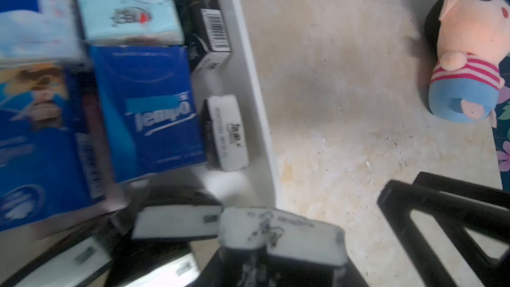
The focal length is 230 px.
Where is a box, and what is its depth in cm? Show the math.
Location: (143, 76)
Edge pixels: (137, 46), (161, 171)
Apparent size = sqrt((161 - 137)^2 + (171 - 46)^2) = 127 px
Real size: about 7.2 cm
Depth = focal length * real size / apparent size = 230 * 7.2 / 127 = 13.0 cm
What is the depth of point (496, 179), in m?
0.422
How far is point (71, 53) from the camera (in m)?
0.125
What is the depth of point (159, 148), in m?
0.136
